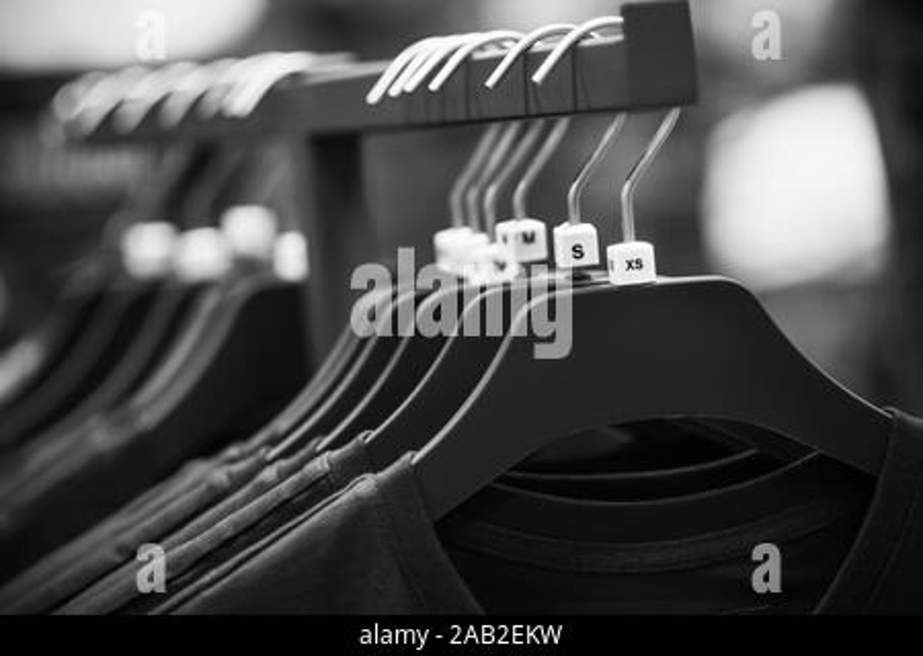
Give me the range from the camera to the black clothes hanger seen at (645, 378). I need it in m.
1.18 meters.
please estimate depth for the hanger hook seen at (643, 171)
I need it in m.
1.24 meters.
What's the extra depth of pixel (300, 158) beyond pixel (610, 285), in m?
0.41 meters.
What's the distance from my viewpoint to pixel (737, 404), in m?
1.19 meters.
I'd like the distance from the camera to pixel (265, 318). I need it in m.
1.70 meters.
